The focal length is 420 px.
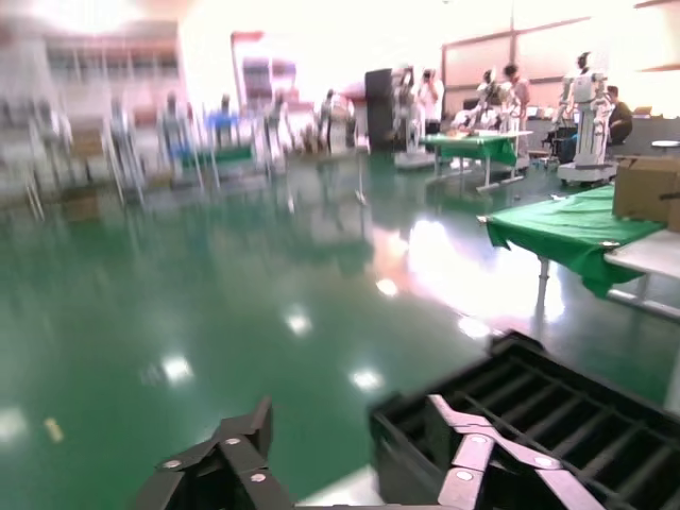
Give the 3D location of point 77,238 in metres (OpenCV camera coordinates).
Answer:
(-3.009, -0.168, 4.782)

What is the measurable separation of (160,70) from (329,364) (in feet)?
20.09

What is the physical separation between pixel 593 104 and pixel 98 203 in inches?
263.47

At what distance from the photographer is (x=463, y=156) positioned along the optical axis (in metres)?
5.61

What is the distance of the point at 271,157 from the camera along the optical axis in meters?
7.18

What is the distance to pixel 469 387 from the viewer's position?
665 mm

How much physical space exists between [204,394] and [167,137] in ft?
17.29

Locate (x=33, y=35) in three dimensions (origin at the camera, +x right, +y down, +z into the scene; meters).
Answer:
(-4.206, -3.012, 5.715)

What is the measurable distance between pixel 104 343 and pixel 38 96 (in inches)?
201.11

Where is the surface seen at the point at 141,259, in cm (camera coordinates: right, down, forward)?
(-187.3, 6.5, 398.3)

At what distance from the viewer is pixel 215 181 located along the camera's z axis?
6575 millimetres

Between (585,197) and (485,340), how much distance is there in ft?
3.08

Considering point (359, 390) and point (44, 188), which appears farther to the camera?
point (44, 188)

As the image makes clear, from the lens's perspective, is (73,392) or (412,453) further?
(73,392)

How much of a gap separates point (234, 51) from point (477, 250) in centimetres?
545.3

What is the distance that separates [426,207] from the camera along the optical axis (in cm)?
497.9

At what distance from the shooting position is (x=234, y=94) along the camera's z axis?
6996 mm

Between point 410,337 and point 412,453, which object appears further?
point 410,337

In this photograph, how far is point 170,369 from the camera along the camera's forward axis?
7.399 feet

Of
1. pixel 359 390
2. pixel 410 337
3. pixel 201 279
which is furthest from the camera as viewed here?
pixel 201 279

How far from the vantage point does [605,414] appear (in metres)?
0.59

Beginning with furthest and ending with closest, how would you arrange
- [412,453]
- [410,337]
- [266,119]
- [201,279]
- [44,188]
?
[266,119]
[44,188]
[201,279]
[410,337]
[412,453]

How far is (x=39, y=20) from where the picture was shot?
5729 mm
